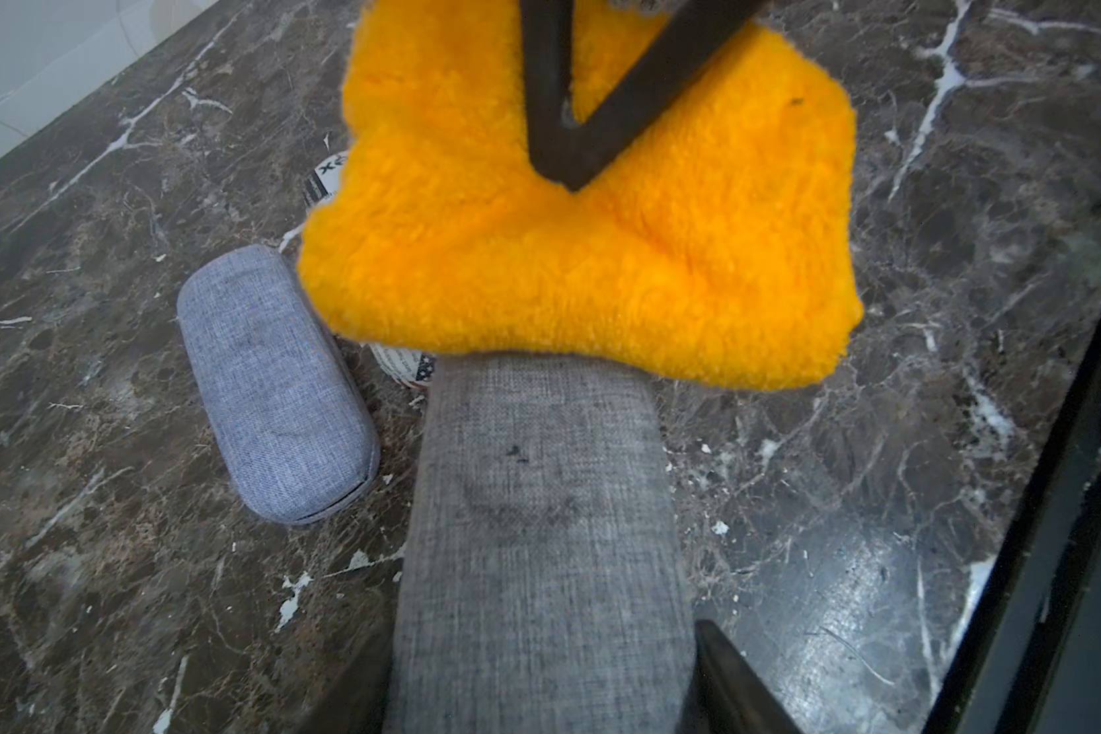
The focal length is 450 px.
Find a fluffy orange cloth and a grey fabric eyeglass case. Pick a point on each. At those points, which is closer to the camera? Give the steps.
Fluffy orange cloth: pixel (683, 271), depth ≈ 9.9 cm
Grey fabric eyeglass case: pixel (287, 411), depth ≈ 20.1 cm
Comparison: 9.9 < 20.1
Closer: fluffy orange cloth
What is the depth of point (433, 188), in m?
0.101
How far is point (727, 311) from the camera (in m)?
0.098
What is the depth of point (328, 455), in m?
0.194
